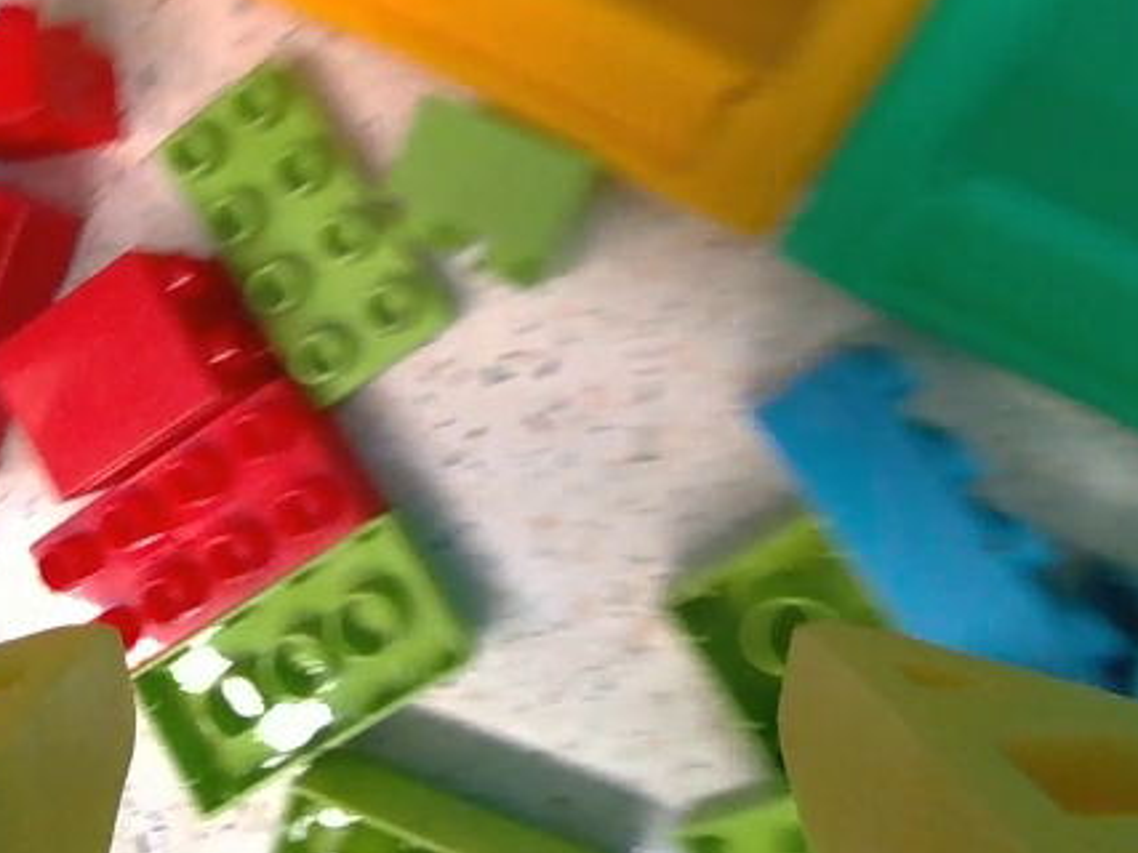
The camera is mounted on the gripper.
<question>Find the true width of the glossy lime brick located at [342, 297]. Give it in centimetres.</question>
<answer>Approximately 3.2 cm.</answer>
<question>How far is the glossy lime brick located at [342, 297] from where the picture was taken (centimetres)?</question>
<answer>Approximately 20.1 cm.</answer>
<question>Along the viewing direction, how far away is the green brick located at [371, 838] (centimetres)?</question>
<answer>Approximately 18.8 cm.</answer>
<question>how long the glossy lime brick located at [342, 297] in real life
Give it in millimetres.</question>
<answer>Approximately 64 mm.</answer>
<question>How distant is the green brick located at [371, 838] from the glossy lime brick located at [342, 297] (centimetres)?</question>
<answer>Approximately 9.9 cm.</answer>
